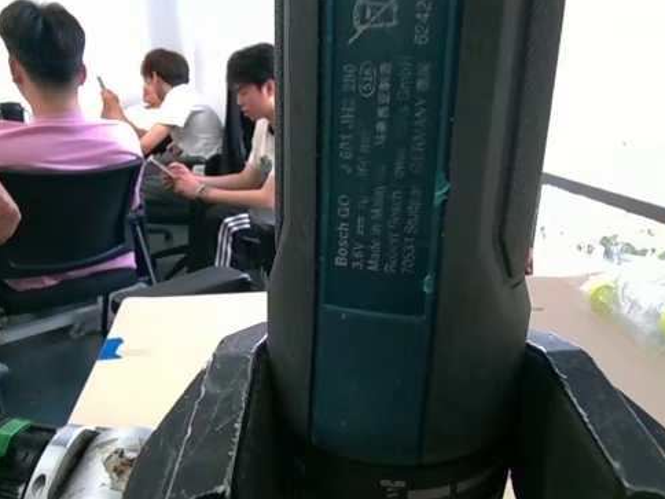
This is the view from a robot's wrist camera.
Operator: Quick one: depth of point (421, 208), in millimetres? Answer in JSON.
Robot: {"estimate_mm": 60}
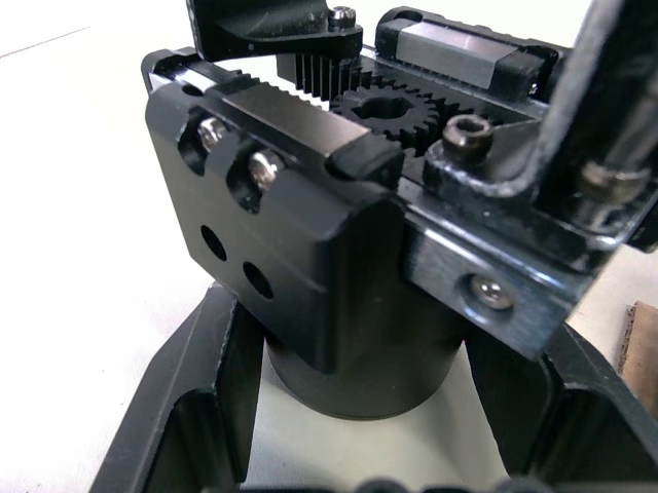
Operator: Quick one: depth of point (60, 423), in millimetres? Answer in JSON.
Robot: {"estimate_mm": 88}
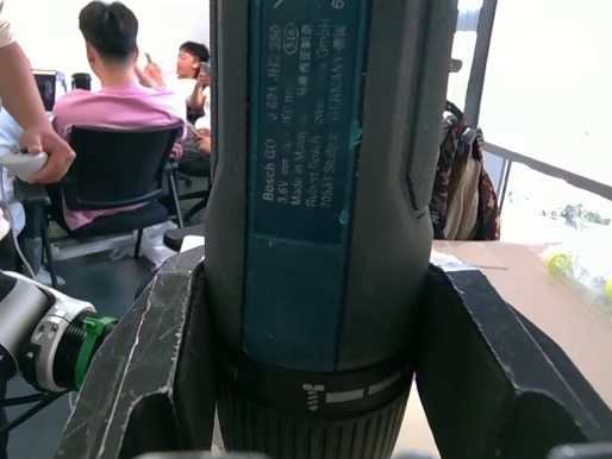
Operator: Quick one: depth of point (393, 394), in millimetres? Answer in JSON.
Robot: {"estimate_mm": 82}
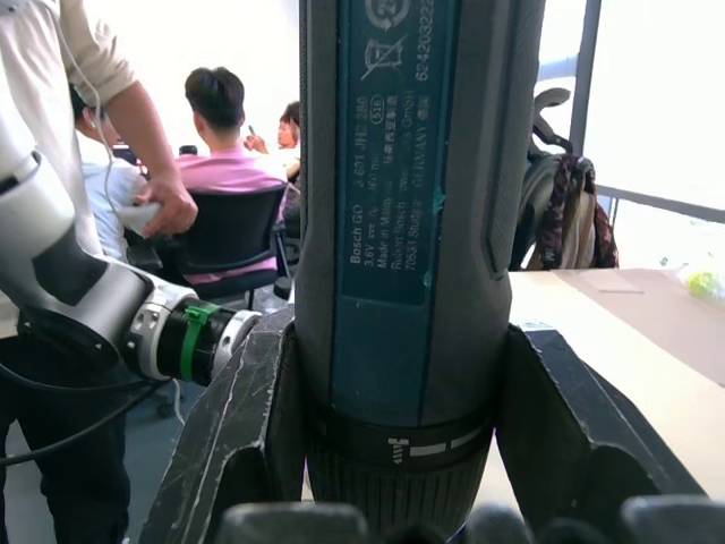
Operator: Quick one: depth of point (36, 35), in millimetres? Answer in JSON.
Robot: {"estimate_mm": 615}
